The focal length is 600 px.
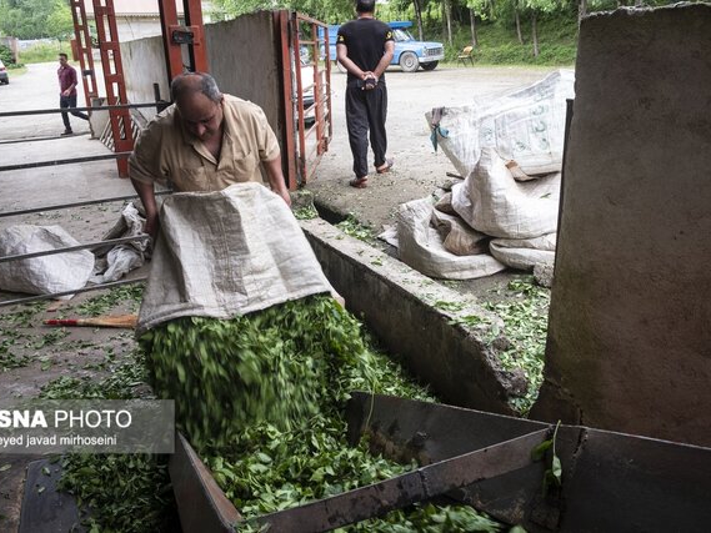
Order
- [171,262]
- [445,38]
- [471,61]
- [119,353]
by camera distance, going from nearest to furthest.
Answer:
[171,262] < [119,353] < [471,61] < [445,38]

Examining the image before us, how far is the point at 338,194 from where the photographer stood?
665 centimetres

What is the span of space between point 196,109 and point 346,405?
68.0 inches

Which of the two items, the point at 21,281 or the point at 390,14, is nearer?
the point at 21,281

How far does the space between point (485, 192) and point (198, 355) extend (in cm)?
252

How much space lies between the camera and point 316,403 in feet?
10.2

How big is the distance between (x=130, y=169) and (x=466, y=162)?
9.10ft

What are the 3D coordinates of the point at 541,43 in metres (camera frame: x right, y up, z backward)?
(8.29, 9.96, -26.60)

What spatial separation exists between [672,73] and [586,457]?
1298 millimetres

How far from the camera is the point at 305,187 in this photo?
6.97 m

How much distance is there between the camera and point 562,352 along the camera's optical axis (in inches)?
105

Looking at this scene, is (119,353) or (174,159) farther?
(119,353)

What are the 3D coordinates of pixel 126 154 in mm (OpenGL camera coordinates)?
(-1835, 903, -4826)

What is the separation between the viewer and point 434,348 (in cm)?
362

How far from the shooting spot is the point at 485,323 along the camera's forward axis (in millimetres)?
3339

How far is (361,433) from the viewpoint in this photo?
2.96 m

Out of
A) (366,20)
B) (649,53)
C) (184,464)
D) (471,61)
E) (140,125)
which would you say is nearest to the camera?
(649,53)

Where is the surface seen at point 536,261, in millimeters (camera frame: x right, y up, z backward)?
(1327, 36, -4374)

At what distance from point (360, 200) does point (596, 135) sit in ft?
13.9

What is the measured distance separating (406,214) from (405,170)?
277 centimetres

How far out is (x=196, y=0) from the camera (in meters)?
4.62

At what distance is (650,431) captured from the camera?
2354mm

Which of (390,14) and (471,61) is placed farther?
(390,14)
